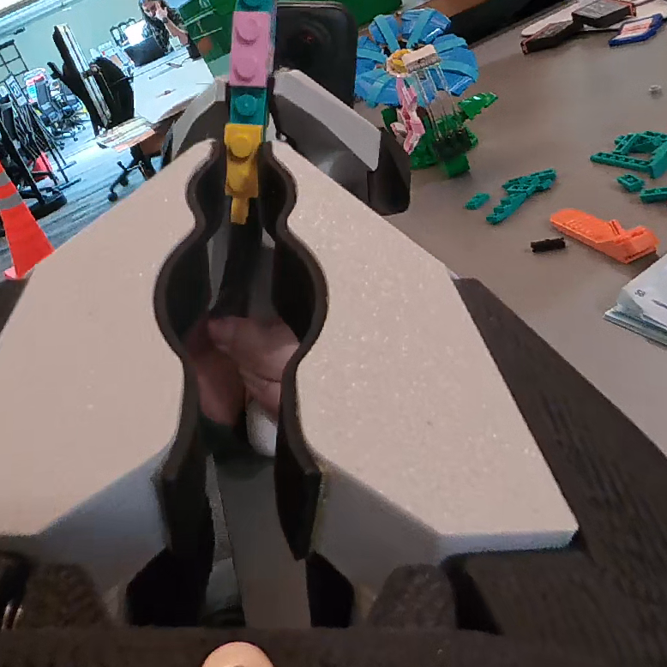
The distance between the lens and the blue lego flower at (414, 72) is 18 inches.
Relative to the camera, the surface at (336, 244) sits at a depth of 4 inches.
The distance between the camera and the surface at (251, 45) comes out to 6 inches.
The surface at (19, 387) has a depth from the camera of 3 inches.
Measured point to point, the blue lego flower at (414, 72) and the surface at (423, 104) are 1 inch apart.
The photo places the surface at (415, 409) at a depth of 3 inches.
